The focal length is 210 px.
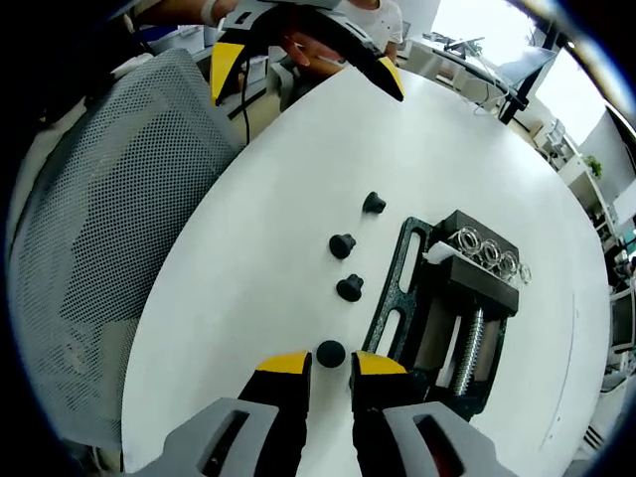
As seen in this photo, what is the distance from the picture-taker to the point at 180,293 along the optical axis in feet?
0.45

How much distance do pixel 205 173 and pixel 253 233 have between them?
0.11 metres

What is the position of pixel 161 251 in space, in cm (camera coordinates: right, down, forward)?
(-18.4, 0.0, 18.0)

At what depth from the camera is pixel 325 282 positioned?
0.490 ft

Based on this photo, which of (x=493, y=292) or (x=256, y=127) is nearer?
(x=493, y=292)

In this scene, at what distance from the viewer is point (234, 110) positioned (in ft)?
4.18

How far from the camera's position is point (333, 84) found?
0.881ft

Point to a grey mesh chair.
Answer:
[99,248]

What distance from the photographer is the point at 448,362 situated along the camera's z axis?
0.359 ft

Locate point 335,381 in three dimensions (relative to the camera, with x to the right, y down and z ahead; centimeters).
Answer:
(0.5, 8.8, 12.4)

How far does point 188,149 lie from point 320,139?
0.14 m

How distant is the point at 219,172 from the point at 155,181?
77mm

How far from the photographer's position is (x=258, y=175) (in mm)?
181

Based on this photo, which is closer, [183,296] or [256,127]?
[183,296]

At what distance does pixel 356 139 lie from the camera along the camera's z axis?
8.28 inches

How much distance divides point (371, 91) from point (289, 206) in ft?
0.87

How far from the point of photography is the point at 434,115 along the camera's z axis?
0.858ft
